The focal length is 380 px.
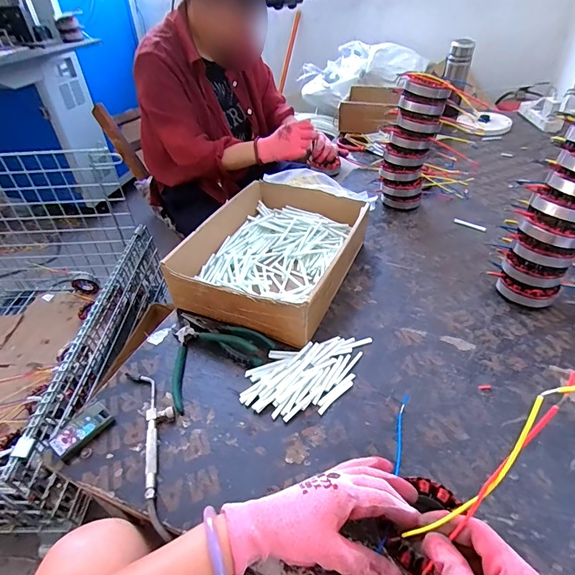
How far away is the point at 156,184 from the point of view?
1.129 m

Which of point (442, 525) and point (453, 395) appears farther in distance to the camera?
point (453, 395)

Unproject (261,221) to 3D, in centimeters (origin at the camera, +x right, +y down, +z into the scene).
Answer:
(-5.2, -13.2, 74.6)

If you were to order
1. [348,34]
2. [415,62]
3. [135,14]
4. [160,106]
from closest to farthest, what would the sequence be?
[160,106] < [415,62] < [348,34] < [135,14]

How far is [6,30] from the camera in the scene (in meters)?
1.316

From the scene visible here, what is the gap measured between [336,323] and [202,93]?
27.58 inches

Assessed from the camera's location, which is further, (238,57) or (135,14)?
(135,14)

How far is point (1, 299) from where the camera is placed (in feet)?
4.479

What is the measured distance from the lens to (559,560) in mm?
345

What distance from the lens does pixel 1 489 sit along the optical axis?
0.699m

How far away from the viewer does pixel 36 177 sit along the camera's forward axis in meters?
1.070

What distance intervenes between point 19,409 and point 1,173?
0.746 meters

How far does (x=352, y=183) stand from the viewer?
94.3 centimetres

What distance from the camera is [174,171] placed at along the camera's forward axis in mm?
1041

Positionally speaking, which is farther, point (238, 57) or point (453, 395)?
point (238, 57)

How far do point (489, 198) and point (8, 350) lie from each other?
55.62 inches

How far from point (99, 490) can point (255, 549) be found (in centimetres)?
20.6

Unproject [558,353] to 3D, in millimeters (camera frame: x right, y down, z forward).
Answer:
(376, 92, 524)

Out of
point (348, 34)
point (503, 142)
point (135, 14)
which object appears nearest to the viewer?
point (503, 142)

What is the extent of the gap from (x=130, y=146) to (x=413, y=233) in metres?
0.903

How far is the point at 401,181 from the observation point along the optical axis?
79.2 cm

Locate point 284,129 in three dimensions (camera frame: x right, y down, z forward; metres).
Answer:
(-0.007, -0.365, 0.871)

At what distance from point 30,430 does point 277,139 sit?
775 mm
